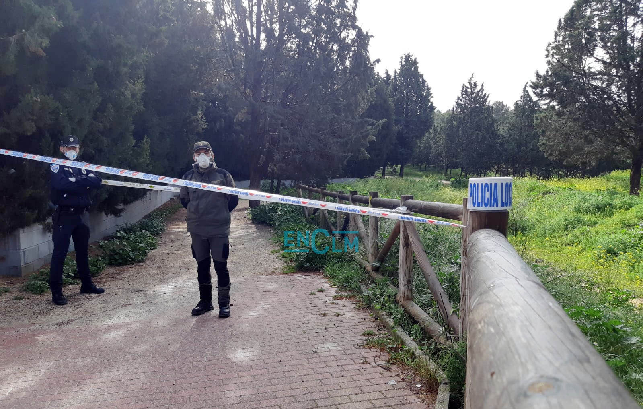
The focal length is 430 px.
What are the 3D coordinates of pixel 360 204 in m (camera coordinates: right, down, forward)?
(0.66, 0.00, 7.25)

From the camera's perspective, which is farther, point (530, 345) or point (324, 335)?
point (324, 335)

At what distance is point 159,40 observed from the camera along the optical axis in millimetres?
10164

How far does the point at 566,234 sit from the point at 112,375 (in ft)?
35.3

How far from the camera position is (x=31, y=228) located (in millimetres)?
6914

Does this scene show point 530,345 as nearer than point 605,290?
Yes

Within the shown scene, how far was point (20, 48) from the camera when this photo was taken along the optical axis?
578 cm

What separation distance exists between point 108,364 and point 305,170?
49.2 feet

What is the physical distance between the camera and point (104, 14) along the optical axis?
7984mm

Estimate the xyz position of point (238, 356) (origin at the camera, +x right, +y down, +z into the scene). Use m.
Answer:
(-0.73, 1.34, 3.80)

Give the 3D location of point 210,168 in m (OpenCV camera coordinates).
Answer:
(-1.30, -0.42, 5.03)

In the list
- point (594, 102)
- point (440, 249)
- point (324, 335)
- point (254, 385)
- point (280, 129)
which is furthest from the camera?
point (594, 102)

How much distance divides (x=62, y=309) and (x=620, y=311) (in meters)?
5.95

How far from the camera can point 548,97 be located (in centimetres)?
2223

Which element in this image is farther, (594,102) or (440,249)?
(594,102)

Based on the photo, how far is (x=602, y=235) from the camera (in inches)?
392

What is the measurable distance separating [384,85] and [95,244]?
124 feet

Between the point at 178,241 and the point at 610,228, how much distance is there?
11.0 m

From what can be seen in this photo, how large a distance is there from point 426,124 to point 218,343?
4803cm

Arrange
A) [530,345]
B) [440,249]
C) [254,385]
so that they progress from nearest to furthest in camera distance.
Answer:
[530,345] < [254,385] < [440,249]

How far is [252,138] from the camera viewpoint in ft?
61.3

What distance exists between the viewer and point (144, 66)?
34.5ft

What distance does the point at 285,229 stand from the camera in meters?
10.7
